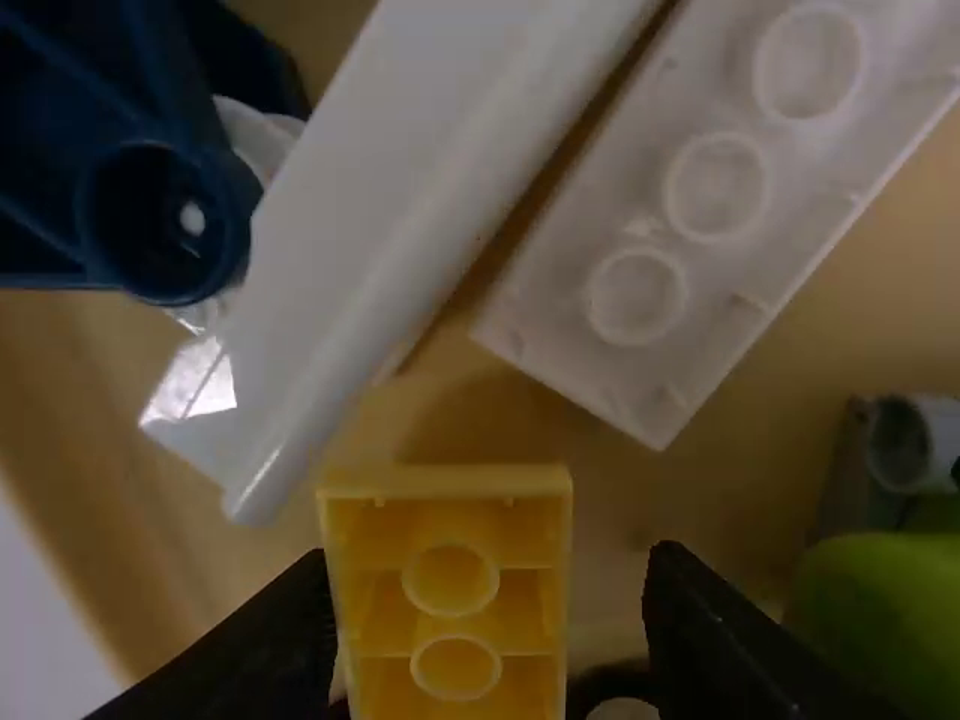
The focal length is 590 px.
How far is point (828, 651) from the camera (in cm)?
7.5
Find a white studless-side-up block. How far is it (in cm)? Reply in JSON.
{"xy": [768, 119], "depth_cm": 6.9}
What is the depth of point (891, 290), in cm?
9.0
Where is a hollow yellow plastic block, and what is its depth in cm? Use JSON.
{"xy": [447, 558], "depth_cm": 8.2}
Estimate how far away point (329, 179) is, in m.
0.04
